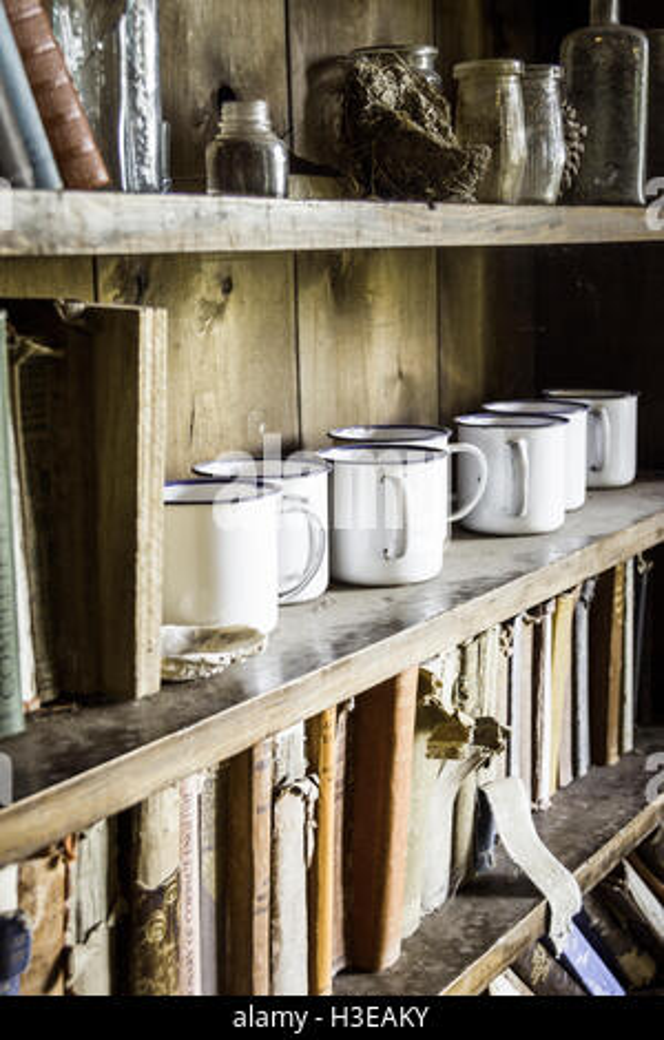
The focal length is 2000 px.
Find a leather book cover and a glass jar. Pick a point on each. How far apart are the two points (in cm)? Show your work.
Leather book cover: pixel (381, 819), depth ≈ 128.3 cm
Glass jar: pixel (494, 125), depth ≈ 138.2 cm
Difference in the image plane ≈ 47.4 cm
Depth difference = 138.2 − 128.3 = 9.9 cm
Total distance = √(difference in the image plane² + depth difference²) = √(47.4² + 9.9²) = 48.4 cm
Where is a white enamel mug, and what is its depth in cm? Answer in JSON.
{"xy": [388, 514], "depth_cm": 129.2}
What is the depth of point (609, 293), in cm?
170.9
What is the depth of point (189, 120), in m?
1.301
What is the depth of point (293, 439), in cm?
144.1
